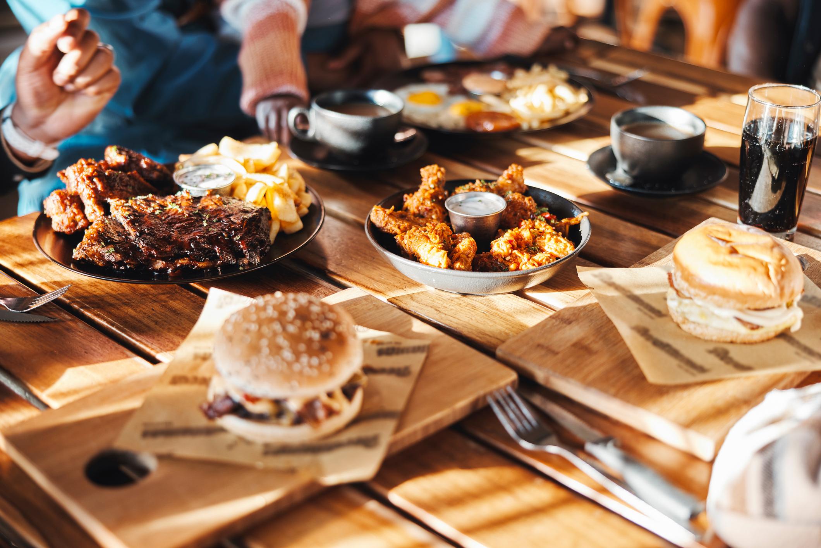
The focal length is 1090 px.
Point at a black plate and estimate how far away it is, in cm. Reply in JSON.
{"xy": [69, 242], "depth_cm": 106.0}
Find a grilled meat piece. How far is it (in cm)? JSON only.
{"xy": [194, 230], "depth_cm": 101.7}
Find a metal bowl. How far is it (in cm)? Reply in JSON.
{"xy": [480, 278], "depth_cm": 97.1}
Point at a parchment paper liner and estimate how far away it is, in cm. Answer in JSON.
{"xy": [311, 458], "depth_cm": 79.5}
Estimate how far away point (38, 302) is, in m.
0.985
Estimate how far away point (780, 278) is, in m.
0.901
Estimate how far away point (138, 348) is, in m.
0.946
